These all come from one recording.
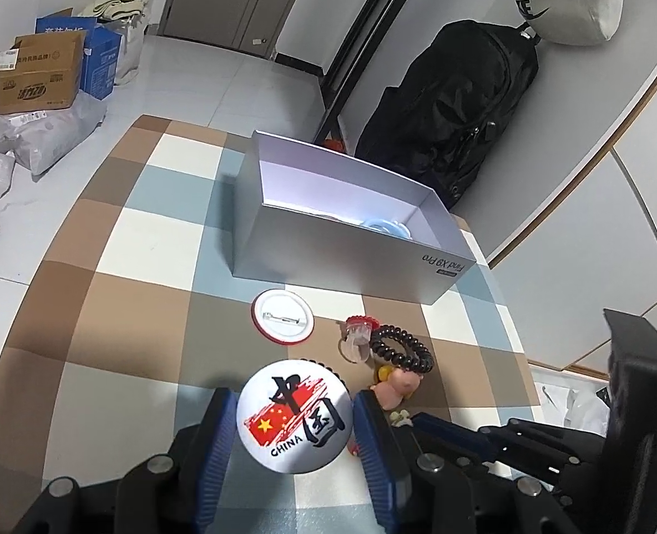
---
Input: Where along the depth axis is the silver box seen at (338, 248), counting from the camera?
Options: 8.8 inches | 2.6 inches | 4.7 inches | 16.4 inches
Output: 8.8 inches
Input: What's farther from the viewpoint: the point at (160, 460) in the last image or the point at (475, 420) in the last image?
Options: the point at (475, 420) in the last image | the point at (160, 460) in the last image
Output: the point at (475, 420) in the last image
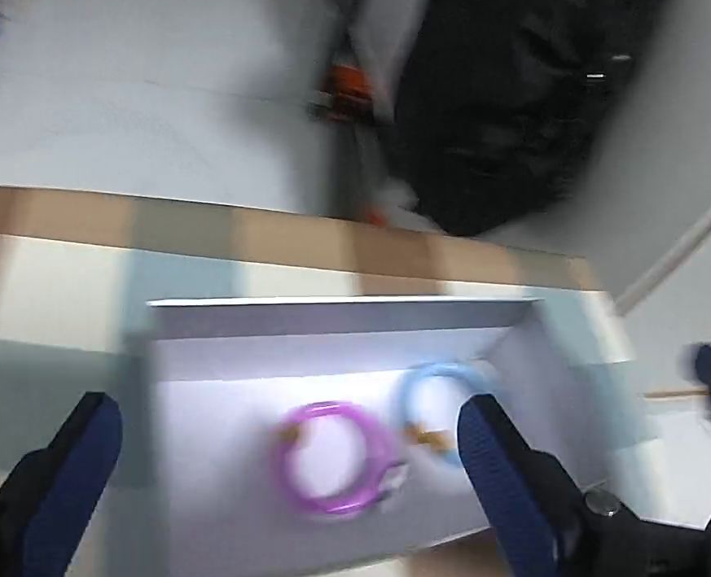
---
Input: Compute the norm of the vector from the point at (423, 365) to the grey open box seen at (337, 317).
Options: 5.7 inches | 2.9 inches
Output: 2.9 inches
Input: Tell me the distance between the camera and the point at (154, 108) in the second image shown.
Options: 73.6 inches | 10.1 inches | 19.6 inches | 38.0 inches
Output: 38.0 inches
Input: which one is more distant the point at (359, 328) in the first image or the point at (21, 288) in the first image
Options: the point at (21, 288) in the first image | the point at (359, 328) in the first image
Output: the point at (21, 288) in the first image
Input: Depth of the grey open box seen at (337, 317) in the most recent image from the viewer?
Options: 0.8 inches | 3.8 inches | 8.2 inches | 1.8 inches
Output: 8.2 inches
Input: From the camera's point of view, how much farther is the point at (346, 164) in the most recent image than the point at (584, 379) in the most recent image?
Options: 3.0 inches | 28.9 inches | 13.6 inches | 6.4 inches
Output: 28.9 inches
